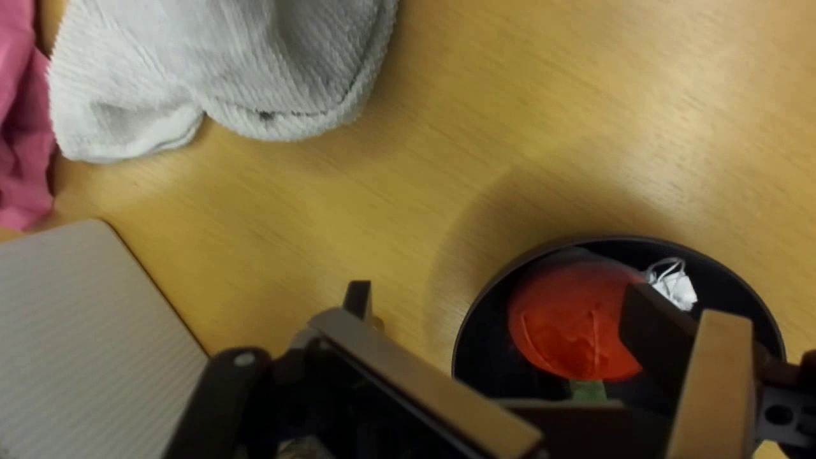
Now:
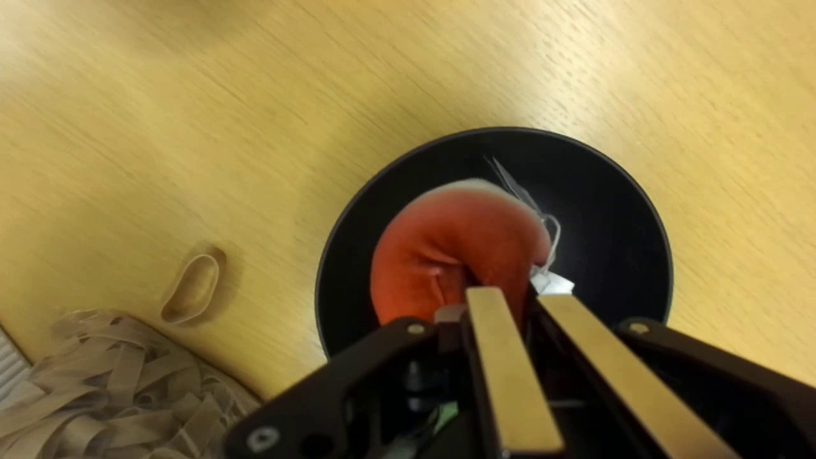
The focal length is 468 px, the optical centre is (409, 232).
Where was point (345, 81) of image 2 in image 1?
[475, 182]
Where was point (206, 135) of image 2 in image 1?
[365, 231]
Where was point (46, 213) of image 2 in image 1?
[252, 294]
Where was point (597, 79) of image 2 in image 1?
[711, 161]
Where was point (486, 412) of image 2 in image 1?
on the gripper
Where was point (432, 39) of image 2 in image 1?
[549, 142]
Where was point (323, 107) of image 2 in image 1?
[457, 203]
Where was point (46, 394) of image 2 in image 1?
hidden
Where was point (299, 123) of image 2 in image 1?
[438, 217]
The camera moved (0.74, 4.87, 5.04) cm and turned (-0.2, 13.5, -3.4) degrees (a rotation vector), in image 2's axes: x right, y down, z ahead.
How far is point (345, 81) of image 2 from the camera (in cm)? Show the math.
In image 1: (475, 182)
Lens distortion: small
Corrected for the turn = (475, 182) rotated by (0.2, -13.5, 3.4) degrees = (367, 181)
Shift in y = 181 - 81 = 100 px
Pixels from centre = 181 - 232 = -51 px
Depth = (focal length * move down - pixels from centre * move ahead) / shift = (468 * 4.87 - (-51) * 5.04) / 100 = (2279.16 - (-257.04)) / 100 = 2536.2 / 100 = 25.4 cm
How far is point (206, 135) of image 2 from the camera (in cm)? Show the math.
In image 1: (365, 231)
Lens distortion: small
Corrected for the turn = (365, 231) rotated by (0.2, -13.5, 3.4) degrees = (249, 223)
Shift in y = 223 - 135 = 88 px
Pixels from centre = 223 - 232 = -9 px
Depth = (focal length * move down - pixels from centre * move ahead) / shift = (468 * 4.87 - (-9) * 5.04) / 88 = (2279.16 - (-45.36)) / 88 = 2324.52 / 88 = 26.4 cm
